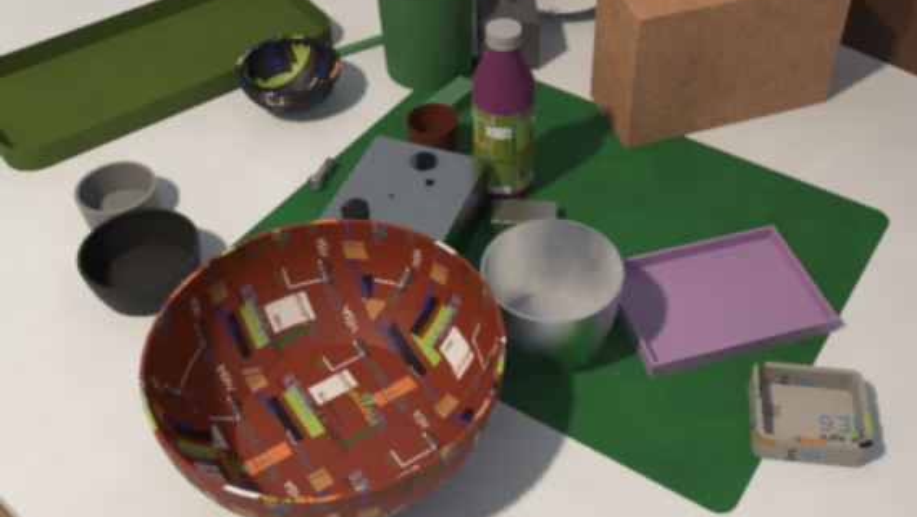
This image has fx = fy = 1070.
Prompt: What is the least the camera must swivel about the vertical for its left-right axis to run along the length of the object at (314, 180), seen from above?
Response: 68 degrees

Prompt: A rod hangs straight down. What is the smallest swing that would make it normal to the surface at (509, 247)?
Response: 86 degrees

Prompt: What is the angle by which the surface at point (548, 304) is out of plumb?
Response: 90 degrees

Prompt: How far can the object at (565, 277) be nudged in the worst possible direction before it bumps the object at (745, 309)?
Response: 0.016 m

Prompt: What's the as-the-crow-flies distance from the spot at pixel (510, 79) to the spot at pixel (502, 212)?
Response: 0.128 m

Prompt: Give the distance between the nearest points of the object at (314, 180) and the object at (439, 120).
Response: 0.073 m

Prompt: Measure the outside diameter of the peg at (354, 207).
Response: 0.023 m

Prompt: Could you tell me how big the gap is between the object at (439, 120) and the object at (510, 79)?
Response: 0.030 m

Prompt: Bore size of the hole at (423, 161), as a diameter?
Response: 0.026 m

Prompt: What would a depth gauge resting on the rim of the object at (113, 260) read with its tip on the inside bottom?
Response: 0.034 m

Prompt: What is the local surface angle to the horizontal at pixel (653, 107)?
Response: 90 degrees

